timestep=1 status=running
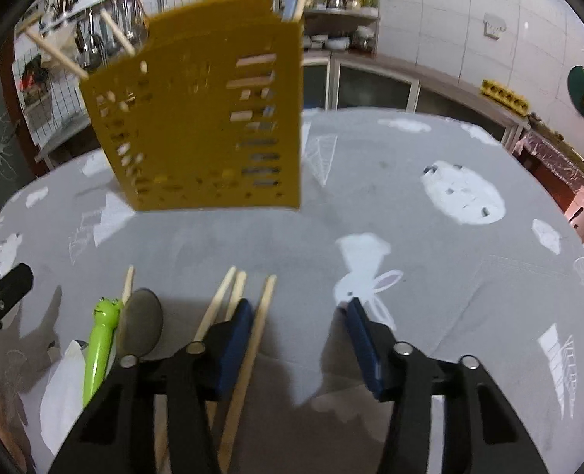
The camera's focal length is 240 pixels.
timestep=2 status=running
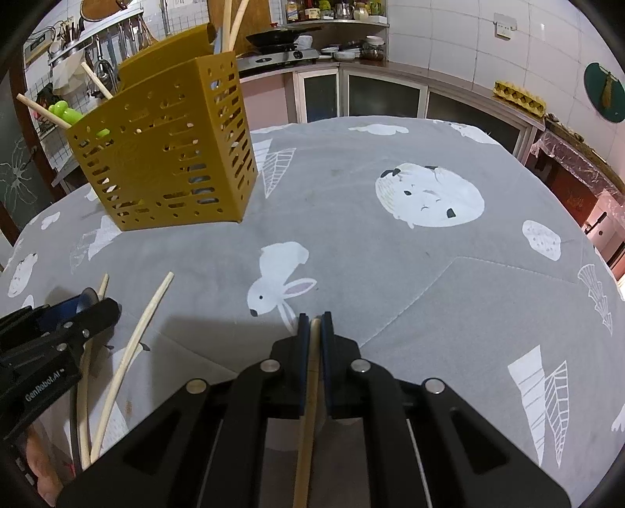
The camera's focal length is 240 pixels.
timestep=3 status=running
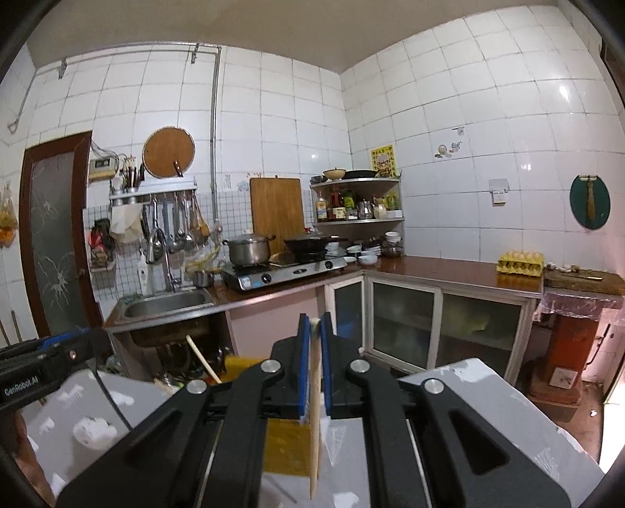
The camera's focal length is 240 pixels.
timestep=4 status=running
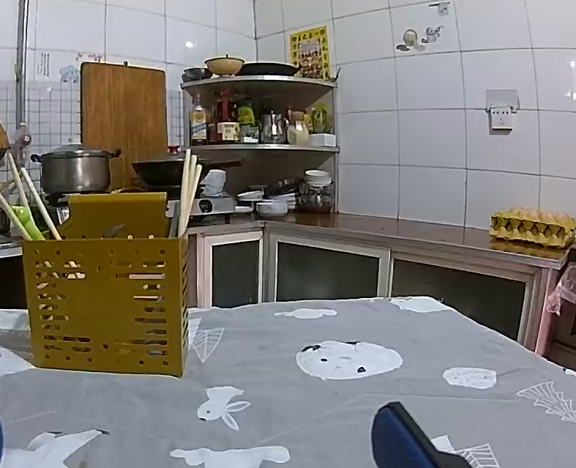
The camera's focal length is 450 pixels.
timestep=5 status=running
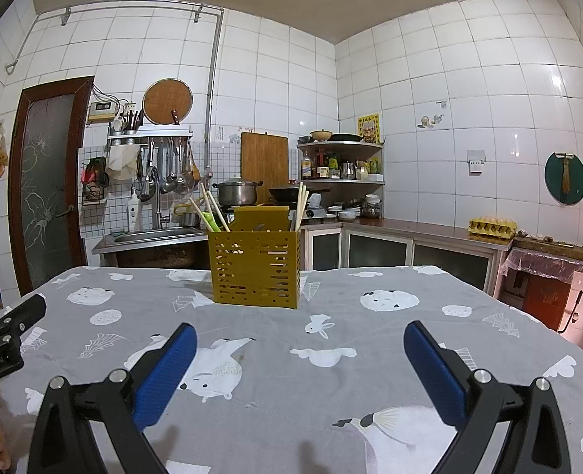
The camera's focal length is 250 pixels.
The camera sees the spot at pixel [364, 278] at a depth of 539 mm.
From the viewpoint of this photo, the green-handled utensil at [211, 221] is 418 mm away.
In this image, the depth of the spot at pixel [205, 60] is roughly 1548 mm.
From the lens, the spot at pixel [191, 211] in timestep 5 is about 1644 mm away.
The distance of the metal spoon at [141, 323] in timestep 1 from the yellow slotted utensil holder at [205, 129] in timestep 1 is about 119 mm.
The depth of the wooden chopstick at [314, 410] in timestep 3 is 102 mm.
